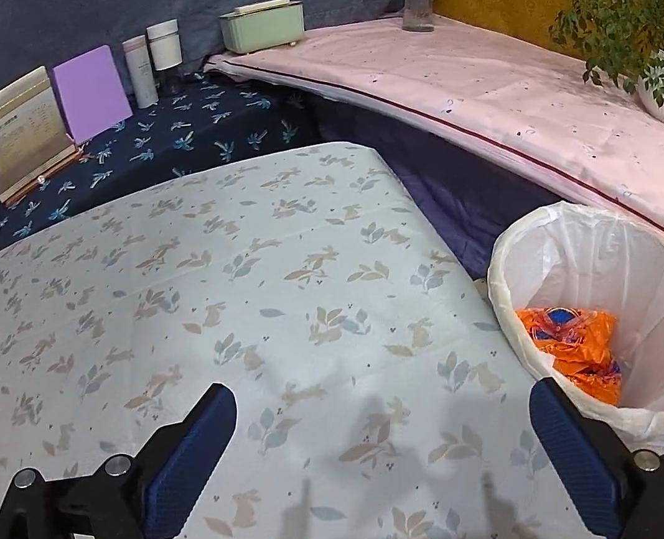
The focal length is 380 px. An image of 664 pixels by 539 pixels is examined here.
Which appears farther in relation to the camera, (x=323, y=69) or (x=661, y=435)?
(x=323, y=69)

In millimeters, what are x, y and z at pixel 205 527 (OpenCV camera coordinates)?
(-81, 151, 181)

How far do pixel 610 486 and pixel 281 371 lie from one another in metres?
0.22

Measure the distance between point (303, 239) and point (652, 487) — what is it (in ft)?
1.07

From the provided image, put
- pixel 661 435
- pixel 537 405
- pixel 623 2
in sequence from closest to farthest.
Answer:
1. pixel 537 405
2. pixel 661 435
3. pixel 623 2

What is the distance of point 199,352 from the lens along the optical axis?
27.3 centimetres

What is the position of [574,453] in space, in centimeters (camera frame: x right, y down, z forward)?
(5.9, 4.7, 7.3)

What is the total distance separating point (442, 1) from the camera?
97.8 cm

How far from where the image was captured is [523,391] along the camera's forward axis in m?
0.21

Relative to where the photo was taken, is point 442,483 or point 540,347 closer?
point 442,483

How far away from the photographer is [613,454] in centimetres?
6.2

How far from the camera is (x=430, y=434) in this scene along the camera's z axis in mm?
210

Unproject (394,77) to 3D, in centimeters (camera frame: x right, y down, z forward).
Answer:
(9.0, -30.1, 53.9)

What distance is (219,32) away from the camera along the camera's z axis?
34.16 inches

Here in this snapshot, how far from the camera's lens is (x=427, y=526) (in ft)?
0.56

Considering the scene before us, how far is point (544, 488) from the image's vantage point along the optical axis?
0.17m

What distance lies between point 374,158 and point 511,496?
39.3cm

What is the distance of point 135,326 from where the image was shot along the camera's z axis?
298mm

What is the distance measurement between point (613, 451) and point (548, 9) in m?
1.13

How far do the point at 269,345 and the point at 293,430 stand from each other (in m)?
0.07

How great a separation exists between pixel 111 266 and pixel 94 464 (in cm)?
21.5

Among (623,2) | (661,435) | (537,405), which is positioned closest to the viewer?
(537,405)

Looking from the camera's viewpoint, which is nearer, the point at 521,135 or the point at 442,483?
the point at 442,483
